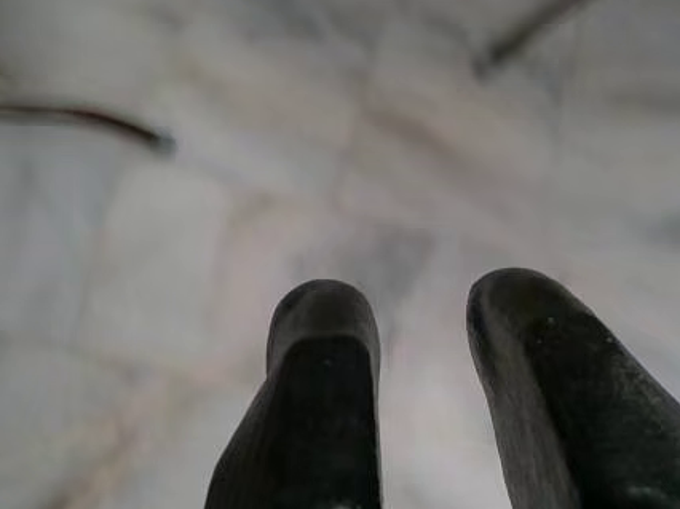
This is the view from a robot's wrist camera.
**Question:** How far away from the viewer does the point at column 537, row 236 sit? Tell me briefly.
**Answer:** The depth is 0.847 meters.

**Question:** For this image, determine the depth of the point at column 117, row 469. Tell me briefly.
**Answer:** Around 0.690 meters.

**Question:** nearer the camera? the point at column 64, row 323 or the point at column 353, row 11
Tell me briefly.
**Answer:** The point at column 64, row 323 sits closer.

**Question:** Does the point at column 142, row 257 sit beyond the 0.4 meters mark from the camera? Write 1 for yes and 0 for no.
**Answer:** 1

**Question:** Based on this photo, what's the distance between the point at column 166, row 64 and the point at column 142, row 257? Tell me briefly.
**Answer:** Estimated: 0.280 meters.

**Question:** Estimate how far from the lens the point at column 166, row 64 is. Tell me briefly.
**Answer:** About 0.904 meters from the camera.

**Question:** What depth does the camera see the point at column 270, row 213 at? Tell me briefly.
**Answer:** Estimated at 0.835 meters.

